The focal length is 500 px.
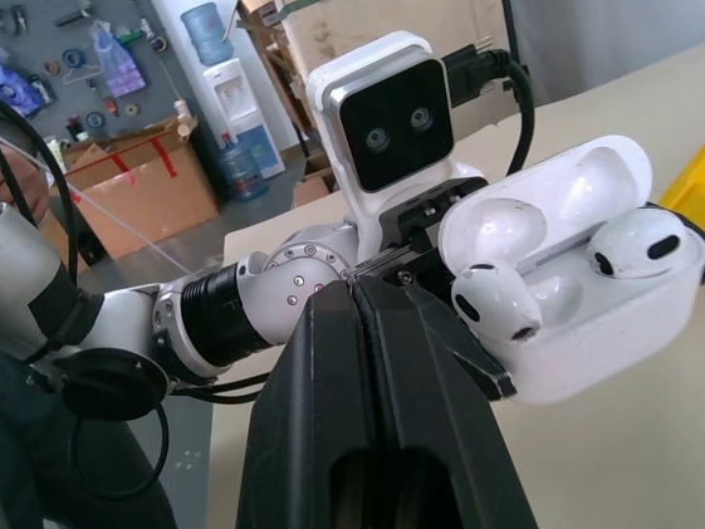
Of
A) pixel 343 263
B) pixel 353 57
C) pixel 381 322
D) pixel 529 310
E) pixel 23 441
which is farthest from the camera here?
pixel 23 441

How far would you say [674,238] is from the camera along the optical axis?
0.099 m

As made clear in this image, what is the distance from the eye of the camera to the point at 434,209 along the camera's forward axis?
0.176 meters

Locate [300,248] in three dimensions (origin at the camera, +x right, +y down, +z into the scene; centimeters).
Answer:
(-2.8, -0.9, 26.3)

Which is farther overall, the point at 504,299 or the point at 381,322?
the point at 504,299

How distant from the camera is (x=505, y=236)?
0.363ft

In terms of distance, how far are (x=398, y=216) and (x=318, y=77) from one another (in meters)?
0.059

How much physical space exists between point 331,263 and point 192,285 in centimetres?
8.7

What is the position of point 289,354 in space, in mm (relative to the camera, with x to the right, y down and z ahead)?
(-9, 13, 71)

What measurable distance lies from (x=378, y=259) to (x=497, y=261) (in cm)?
8.1

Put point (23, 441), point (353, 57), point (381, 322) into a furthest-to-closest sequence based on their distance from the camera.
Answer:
point (23, 441) > point (353, 57) > point (381, 322)

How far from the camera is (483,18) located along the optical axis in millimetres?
944

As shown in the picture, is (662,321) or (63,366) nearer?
(662,321)

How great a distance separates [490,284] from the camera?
0.346ft

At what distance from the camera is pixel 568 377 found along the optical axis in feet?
0.354

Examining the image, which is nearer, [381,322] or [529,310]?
[381,322]

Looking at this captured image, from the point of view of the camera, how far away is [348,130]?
6.81 inches

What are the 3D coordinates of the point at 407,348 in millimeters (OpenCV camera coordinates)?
(8, 12, 69)

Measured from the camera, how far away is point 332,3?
906mm

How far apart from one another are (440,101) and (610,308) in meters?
0.107

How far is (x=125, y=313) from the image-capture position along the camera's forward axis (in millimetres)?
278

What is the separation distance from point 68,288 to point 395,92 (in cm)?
20.6

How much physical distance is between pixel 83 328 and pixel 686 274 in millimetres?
272
